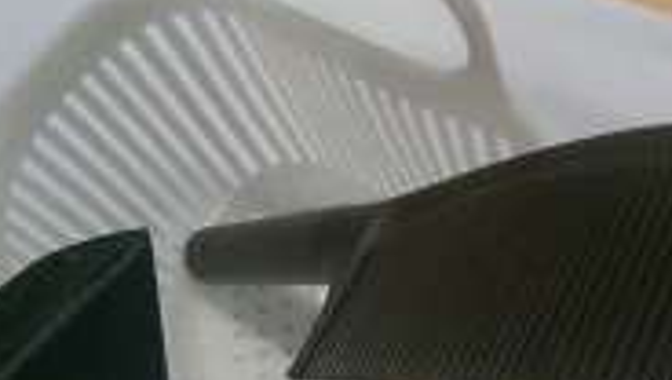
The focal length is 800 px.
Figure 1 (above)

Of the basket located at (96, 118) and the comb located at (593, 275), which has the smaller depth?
The comb

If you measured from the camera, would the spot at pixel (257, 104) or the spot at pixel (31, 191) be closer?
The spot at pixel (31, 191)

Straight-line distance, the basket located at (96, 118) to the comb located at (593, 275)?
163 mm

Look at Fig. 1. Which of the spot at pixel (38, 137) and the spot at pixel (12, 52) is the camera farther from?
The spot at pixel (12, 52)

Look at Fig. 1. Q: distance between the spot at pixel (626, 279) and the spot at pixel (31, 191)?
162 mm

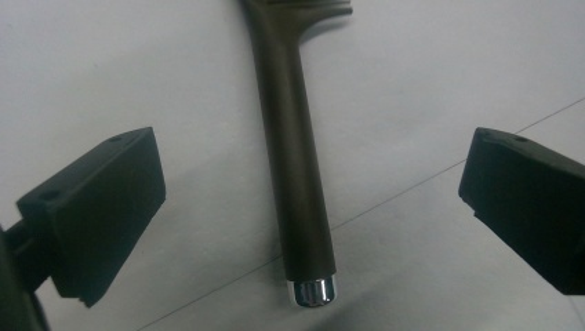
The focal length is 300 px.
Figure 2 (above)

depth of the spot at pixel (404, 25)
135 mm

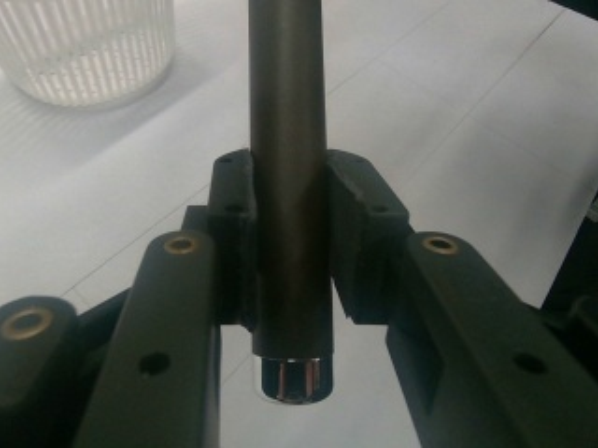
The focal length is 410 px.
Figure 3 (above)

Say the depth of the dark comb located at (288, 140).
95 mm

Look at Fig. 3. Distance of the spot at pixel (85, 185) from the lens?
240 mm

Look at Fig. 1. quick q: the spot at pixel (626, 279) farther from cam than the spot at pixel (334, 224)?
No

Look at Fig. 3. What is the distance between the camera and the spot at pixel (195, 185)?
256 mm

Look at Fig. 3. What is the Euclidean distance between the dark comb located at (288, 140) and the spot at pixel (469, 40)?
386 mm

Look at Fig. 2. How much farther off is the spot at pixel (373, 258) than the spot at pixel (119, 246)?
59 mm

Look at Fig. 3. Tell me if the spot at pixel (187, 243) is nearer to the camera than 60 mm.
No

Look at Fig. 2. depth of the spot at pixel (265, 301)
122 mm

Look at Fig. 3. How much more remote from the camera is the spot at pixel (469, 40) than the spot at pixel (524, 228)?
117 mm

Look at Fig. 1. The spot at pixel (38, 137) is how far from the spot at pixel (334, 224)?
90 mm

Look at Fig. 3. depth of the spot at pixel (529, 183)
313 mm

